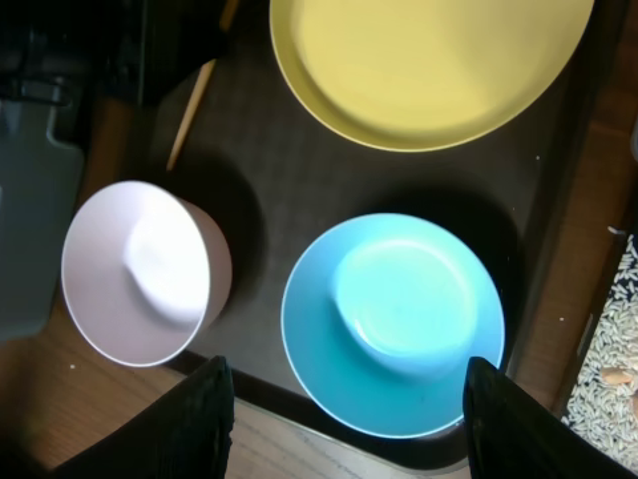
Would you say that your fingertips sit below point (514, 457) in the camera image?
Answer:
no
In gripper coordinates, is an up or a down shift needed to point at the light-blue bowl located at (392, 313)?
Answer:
down
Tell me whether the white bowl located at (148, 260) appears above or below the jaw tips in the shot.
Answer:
above
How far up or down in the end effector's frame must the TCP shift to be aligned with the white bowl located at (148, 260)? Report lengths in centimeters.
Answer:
8.0 centimeters down
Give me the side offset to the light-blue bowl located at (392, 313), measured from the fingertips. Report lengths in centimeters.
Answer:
3.0 centimeters to the right
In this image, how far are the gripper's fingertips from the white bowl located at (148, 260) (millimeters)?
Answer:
274 millimeters
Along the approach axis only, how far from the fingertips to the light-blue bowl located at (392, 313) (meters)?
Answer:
0.152 meters
